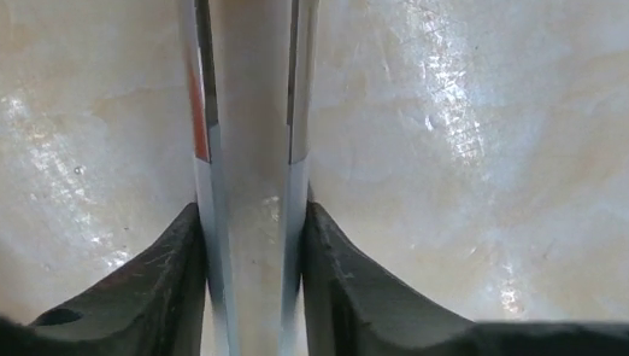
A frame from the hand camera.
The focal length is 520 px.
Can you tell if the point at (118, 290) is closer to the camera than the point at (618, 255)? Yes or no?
Yes.
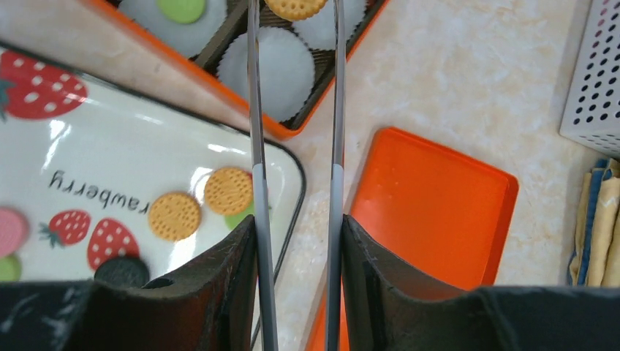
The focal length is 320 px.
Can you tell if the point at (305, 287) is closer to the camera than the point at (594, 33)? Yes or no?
Yes.
